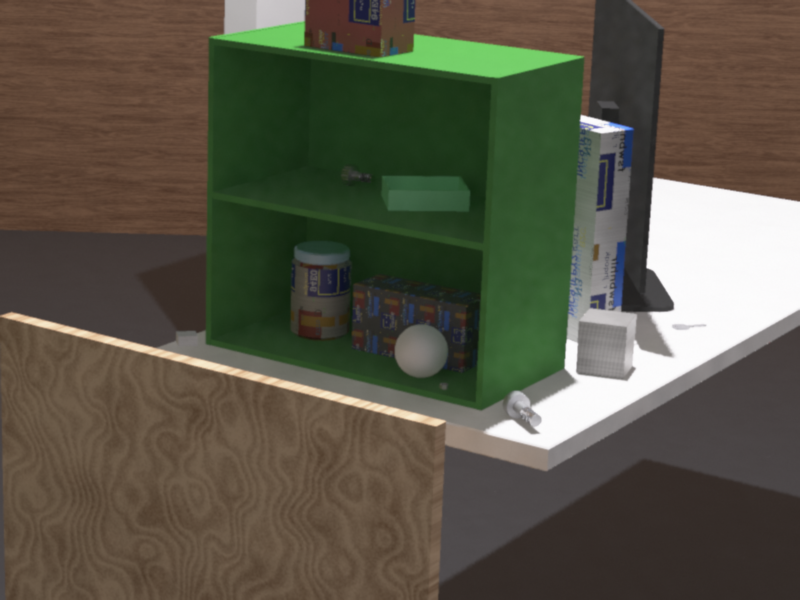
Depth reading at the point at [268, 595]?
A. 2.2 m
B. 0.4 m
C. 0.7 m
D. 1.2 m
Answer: A
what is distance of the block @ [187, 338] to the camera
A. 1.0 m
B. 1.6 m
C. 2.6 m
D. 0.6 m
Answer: C
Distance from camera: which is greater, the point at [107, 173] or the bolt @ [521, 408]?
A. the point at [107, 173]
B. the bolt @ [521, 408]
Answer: A
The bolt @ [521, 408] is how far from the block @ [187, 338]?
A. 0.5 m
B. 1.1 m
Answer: A
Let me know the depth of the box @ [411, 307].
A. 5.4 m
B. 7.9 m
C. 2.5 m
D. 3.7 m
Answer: C
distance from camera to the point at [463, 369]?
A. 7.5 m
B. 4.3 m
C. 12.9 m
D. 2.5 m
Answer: D
